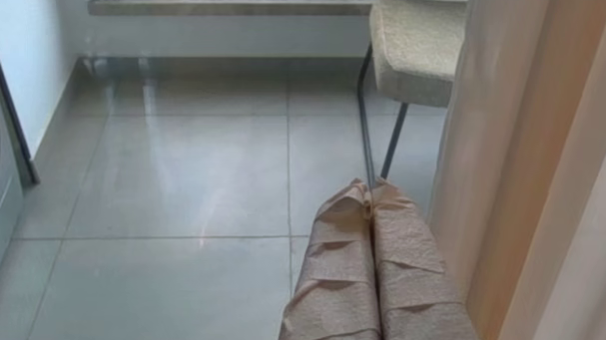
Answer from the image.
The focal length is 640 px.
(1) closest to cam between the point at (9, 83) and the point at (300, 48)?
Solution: the point at (9, 83)
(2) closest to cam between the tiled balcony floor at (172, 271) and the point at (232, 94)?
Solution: the tiled balcony floor at (172, 271)
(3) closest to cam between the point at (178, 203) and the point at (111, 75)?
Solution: the point at (178, 203)
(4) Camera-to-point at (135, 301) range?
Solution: 1.41 m
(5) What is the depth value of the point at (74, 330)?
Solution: 1.35 m
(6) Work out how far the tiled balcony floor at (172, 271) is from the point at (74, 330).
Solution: 0.25 m
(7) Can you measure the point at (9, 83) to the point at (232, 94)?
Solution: 0.65 m
